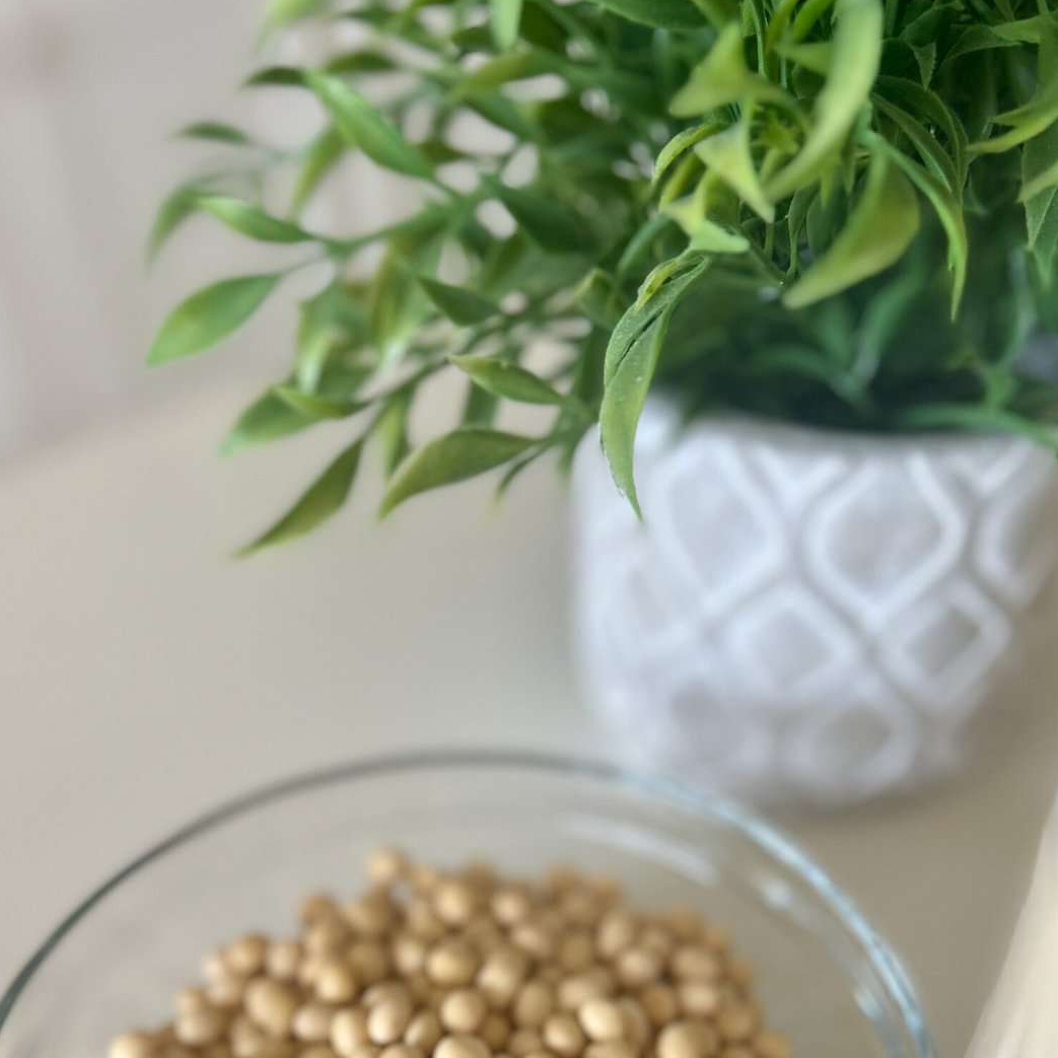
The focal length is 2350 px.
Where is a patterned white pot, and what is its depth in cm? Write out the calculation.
Pixel: (804, 598)
Endpoints: (578, 624), (1049, 569)
Apparent size = √((1049 - 578)² + (624 - 569)²) = 474 px
True size ≈ 7.8 cm
Distance = focal length · true size / apparent size = 2350 · 7.8 / 474 = 38.7 cm
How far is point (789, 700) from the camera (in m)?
0.40
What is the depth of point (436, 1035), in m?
0.36
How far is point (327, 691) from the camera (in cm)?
44.7
